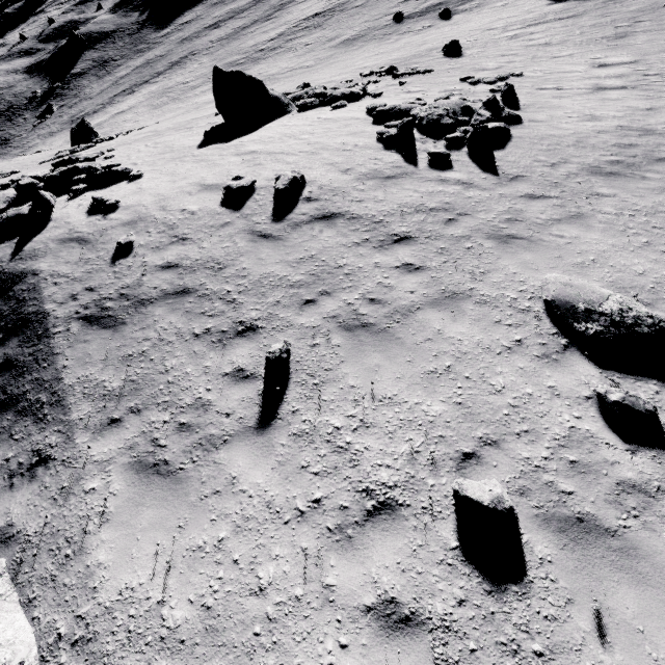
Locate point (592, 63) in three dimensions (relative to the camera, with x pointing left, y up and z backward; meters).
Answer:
(-11.77, 12.14, -15.03)

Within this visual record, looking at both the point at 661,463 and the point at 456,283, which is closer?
the point at 661,463

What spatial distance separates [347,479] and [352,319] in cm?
298

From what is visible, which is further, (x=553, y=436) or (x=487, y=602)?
(x=553, y=436)

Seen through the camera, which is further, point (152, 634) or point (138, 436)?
point (138, 436)

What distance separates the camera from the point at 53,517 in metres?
5.04

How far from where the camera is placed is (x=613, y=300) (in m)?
5.78

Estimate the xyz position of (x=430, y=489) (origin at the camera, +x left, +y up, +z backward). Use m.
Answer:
(-1.31, -2.10, -4.43)

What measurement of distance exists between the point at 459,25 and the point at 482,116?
23910mm

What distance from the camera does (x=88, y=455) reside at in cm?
554

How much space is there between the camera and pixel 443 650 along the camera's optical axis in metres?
3.47

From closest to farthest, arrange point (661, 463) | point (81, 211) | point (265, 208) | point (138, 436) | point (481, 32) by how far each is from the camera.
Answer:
point (661, 463) < point (138, 436) < point (265, 208) < point (81, 211) < point (481, 32)

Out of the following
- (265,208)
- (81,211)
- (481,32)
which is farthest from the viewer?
(481,32)

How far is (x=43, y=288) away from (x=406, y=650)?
1052cm

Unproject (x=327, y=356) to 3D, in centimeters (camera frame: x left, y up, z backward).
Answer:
(9, -45, -607)

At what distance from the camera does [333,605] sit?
12.5 feet

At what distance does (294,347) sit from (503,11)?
34.9 m

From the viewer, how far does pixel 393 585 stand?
152 inches

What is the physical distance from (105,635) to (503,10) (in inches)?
1566

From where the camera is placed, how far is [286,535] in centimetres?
430

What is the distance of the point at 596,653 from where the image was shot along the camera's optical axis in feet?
11.0

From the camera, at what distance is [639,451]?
4465 millimetres

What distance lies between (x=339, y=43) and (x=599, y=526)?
46.4m
